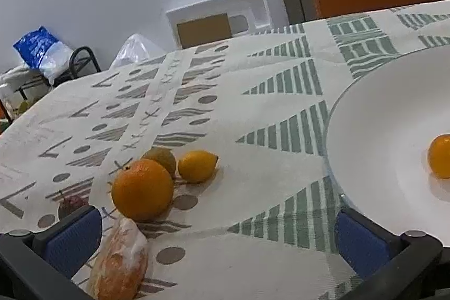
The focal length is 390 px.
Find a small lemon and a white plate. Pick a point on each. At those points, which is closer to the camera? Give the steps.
Small lemon: pixel (197, 164), depth ≈ 27.8 cm
White plate: pixel (386, 119), depth ≈ 24.4 cm
Depths: 24.4 < 27.8
Closer to the camera: white plate
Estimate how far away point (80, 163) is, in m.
0.35
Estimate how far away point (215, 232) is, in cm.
23.5
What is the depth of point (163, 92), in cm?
44.4
